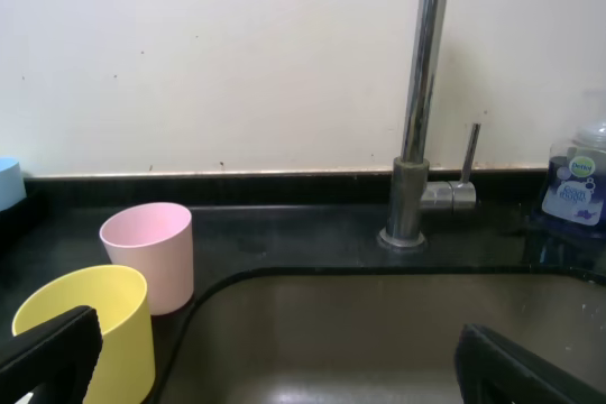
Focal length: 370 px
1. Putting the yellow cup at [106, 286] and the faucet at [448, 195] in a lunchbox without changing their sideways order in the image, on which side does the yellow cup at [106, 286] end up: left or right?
left
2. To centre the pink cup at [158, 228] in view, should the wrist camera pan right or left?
left
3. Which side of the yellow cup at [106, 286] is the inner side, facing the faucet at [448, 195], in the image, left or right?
right
